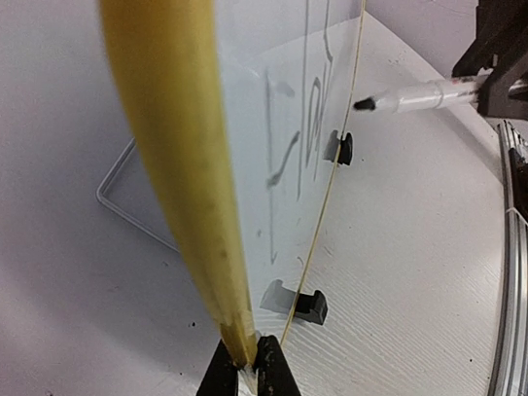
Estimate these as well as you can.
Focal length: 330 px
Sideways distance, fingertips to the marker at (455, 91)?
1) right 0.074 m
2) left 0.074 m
1
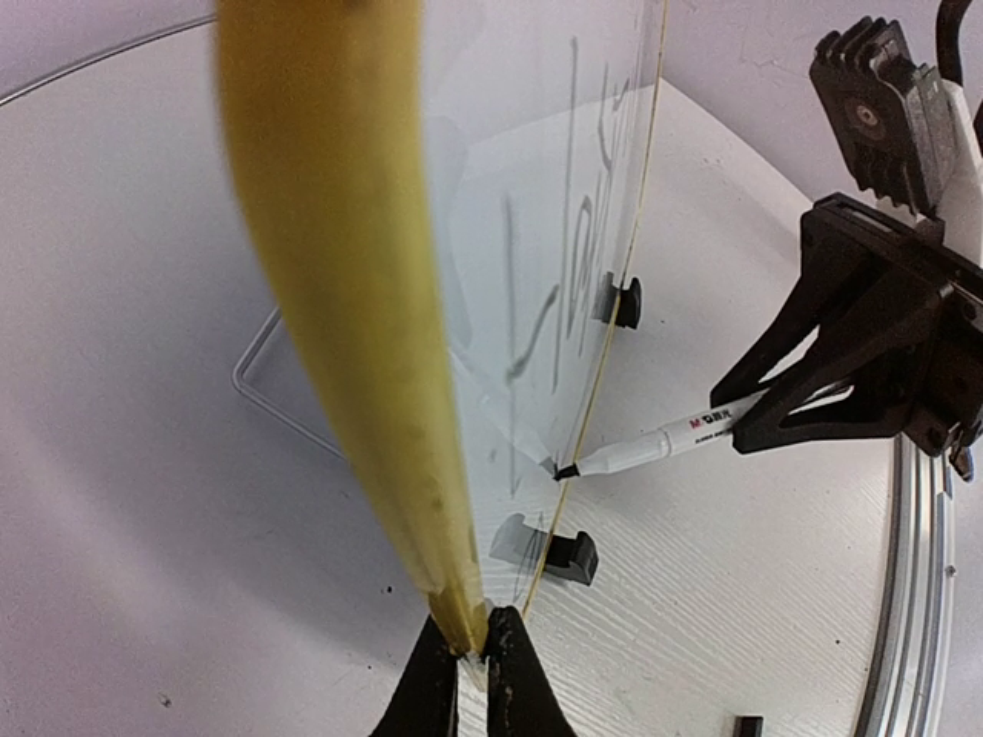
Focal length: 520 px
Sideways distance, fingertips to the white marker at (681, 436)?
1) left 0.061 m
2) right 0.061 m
2
